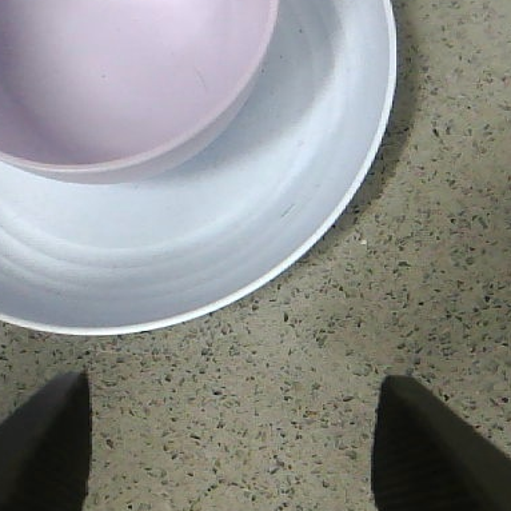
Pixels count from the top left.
Q1. The gripper tips — how far from the bowl?
1) 43.4 cm 2) 10.0 cm 3) 20.9 cm 4) 4.8 cm
A1. 3

